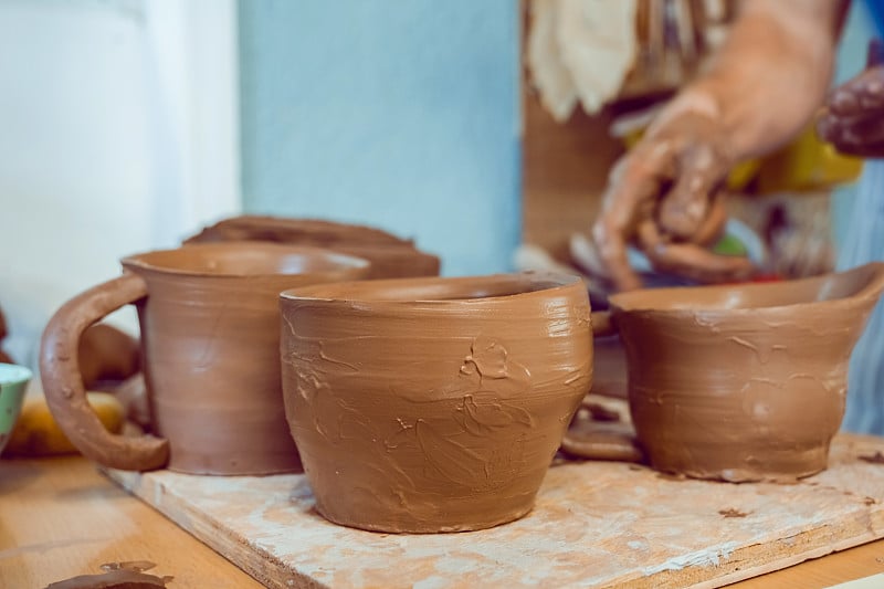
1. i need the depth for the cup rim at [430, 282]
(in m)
0.605
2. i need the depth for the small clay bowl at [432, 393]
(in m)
0.521
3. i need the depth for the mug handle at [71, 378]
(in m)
0.600
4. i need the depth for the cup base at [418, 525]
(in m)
0.540
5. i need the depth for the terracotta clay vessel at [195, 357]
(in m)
0.613
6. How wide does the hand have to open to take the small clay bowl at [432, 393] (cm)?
11.6
